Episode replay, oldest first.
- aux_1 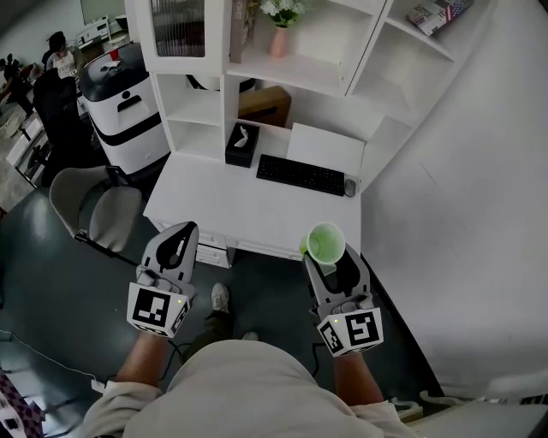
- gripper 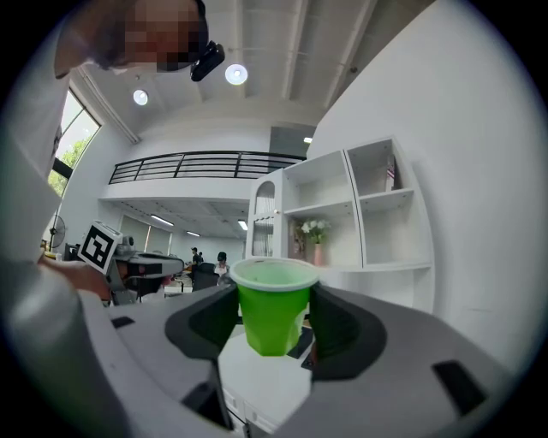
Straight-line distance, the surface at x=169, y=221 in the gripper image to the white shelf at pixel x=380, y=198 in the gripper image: 6.23 m.
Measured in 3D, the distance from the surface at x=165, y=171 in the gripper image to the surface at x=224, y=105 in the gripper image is 2.51 m.
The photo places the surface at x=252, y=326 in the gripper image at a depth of 0.09 m.
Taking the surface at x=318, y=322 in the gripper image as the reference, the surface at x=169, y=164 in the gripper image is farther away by 2.76 m.
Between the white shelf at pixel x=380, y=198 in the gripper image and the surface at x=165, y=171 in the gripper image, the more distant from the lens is the surface at x=165, y=171 in the gripper image.
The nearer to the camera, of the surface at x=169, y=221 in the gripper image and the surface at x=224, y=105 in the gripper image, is the surface at x=224, y=105 in the gripper image.
